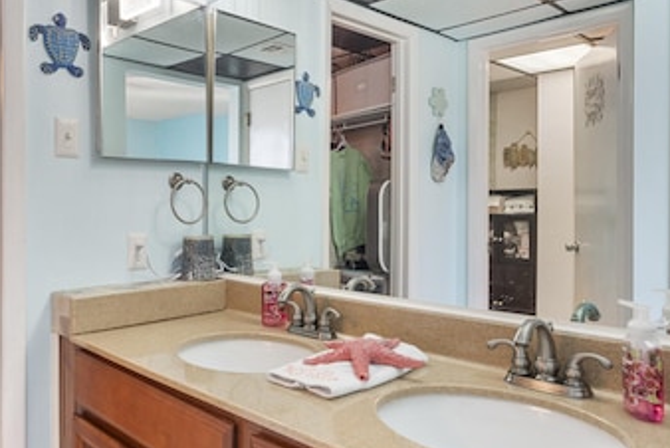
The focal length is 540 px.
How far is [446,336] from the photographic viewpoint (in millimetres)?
1325

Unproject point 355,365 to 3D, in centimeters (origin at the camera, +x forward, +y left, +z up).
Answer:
(114, -4, -29)

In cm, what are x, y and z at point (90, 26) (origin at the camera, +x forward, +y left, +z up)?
(165, 79, 64)

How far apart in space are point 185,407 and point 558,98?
103 centimetres

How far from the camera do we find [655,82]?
3.65 ft

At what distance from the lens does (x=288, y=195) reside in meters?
1.89

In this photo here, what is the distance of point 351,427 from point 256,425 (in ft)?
0.61

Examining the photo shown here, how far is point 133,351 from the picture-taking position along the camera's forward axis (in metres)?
1.35

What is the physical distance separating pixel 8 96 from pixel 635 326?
163 cm

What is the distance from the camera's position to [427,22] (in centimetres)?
144

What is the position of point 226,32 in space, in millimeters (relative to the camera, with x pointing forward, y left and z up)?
(1964, 409, 716)

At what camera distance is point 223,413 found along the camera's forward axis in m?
1.06

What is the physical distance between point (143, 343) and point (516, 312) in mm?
932

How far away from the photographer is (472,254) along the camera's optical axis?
1.35m

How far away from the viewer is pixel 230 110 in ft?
6.52

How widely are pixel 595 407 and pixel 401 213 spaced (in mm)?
651

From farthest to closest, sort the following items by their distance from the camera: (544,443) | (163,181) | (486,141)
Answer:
(163,181) > (486,141) > (544,443)

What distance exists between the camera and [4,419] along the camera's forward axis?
1.52 m

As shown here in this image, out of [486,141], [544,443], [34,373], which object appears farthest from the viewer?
[34,373]

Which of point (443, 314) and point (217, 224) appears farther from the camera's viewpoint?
point (217, 224)

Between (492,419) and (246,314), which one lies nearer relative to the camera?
(492,419)

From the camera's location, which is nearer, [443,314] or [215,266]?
[443,314]

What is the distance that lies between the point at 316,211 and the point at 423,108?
0.51 meters
